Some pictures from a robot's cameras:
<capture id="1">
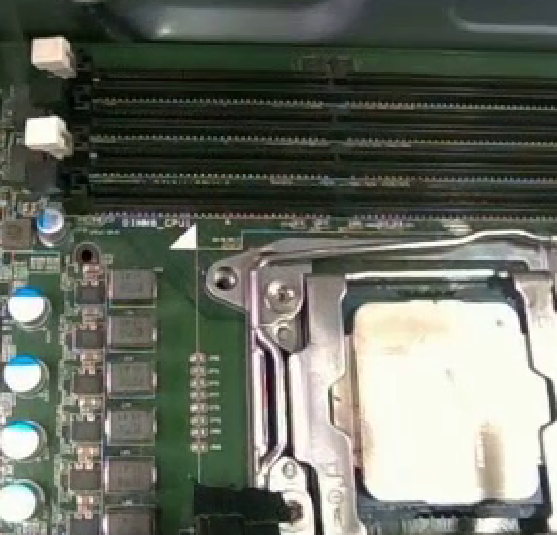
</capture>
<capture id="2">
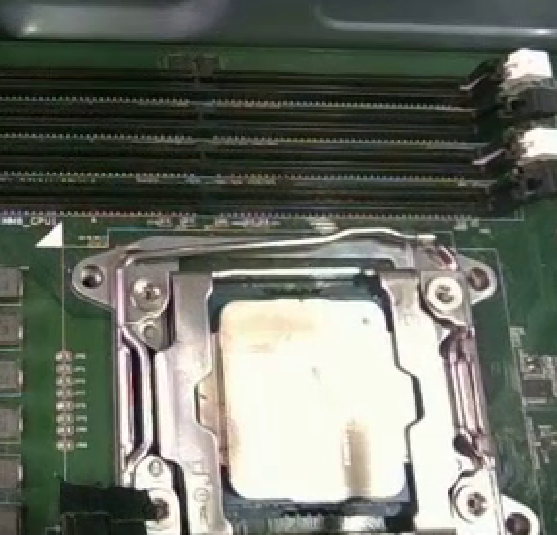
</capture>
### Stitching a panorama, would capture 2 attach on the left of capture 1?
No

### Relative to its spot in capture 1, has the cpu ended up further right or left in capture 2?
Left

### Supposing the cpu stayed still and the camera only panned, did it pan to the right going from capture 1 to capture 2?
Yes

